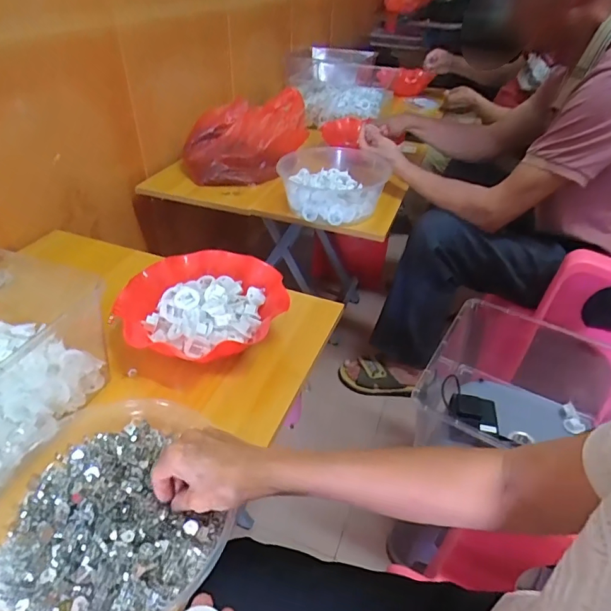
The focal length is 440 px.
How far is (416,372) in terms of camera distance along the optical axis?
117.3cm

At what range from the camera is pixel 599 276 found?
33.18 inches

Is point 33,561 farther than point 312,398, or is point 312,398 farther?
point 312,398

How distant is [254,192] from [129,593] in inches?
32.27

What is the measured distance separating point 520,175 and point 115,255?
2.506 ft

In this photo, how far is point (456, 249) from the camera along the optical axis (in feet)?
3.087

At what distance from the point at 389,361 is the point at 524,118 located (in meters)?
0.706

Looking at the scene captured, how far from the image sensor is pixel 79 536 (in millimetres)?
397

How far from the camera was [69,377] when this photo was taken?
50.5cm

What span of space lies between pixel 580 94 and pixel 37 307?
0.938 meters

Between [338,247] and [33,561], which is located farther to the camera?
[338,247]

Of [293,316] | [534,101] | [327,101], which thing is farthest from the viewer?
[327,101]

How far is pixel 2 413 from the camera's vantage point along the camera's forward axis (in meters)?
0.481

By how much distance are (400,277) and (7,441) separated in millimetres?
764

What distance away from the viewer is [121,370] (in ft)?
1.921

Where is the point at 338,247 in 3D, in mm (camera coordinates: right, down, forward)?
(107, -187, 1437)

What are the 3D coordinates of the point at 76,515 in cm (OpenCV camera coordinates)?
(-21.3, 19.5, 41.2)

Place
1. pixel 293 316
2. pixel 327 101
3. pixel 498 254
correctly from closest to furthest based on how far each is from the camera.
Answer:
pixel 293 316 < pixel 498 254 < pixel 327 101

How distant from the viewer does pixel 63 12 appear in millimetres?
1079

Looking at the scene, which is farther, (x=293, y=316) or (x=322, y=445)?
(x=322, y=445)

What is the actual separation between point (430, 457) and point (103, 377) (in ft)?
1.340

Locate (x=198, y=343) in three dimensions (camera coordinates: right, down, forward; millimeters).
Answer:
(-139, 49, 577)

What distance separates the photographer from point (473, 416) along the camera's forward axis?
2.419ft
